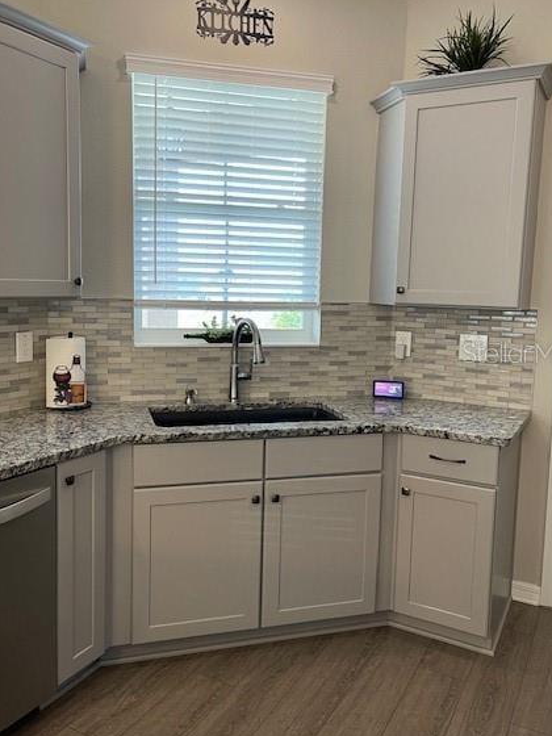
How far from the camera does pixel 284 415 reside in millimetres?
3026

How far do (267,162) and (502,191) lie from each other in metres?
1.06

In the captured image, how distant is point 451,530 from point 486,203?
53.4 inches

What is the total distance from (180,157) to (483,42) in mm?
1397

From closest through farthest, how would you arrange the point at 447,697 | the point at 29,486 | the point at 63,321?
the point at 29,486 → the point at 447,697 → the point at 63,321

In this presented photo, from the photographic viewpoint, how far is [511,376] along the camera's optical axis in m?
2.98

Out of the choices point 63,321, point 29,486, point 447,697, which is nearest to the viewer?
point 29,486

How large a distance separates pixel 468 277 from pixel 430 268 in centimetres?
17

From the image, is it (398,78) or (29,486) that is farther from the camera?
(398,78)

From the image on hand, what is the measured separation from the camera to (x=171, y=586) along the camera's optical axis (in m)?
2.46

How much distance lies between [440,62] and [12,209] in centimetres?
207

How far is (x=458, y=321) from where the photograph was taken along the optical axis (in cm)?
309

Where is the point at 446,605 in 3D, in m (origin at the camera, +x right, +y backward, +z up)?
(0.69, -2.64, -0.96)

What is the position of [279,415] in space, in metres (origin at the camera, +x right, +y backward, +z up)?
(0.02, -3.02, -0.22)

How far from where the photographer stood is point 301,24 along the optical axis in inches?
116

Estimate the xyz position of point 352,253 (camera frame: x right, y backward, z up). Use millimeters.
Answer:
(378, -3154, 567)

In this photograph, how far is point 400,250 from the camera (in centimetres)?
287

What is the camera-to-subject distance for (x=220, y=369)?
3.01 metres

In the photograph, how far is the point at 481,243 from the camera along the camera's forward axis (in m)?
2.71

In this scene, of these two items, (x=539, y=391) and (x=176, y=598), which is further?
(x=539, y=391)

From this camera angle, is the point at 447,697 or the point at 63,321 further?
the point at 63,321

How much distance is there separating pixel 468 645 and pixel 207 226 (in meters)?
2.12

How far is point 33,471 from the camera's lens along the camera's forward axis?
200cm
